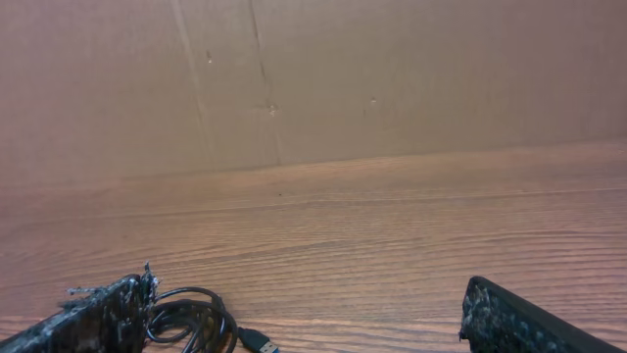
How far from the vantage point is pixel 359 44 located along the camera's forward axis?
0.545 meters

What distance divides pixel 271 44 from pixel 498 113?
0.421m

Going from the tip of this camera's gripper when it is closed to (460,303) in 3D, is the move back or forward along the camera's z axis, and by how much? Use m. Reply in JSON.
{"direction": "forward", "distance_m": 0.200}

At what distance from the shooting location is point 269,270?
0.377 meters

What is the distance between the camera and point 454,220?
16.12 inches

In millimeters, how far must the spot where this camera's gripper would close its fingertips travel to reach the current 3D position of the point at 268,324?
243

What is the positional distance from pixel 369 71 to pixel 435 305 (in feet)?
1.324

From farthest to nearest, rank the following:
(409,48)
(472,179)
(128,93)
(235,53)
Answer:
(128,93)
(235,53)
(409,48)
(472,179)

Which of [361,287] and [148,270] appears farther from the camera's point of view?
[148,270]

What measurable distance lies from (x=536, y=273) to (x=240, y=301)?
303mm

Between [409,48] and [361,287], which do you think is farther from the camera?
[409,48]

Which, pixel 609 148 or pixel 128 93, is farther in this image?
pixel 128 93

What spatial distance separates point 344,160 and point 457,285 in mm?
358

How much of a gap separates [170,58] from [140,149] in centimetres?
21.5

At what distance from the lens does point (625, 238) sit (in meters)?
0.335

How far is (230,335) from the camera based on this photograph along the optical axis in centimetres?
29.3

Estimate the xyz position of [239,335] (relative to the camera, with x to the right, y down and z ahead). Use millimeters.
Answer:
(-65, 148, 290)

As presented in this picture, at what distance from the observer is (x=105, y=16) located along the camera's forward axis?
1.900ft

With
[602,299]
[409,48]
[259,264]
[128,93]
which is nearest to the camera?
[602,299]

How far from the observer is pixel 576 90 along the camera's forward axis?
1.746ft

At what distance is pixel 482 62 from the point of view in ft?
1.747

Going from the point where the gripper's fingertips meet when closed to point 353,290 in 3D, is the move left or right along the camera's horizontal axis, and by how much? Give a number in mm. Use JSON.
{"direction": "right", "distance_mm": 44}

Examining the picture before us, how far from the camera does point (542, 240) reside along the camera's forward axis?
1.151 feet

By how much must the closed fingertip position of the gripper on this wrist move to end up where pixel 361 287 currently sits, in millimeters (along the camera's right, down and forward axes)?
(54, 83, 236)

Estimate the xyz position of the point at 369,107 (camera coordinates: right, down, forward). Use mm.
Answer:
(109, -124, 586)

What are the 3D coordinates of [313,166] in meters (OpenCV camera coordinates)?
(0.006, -0.017, 0.631)
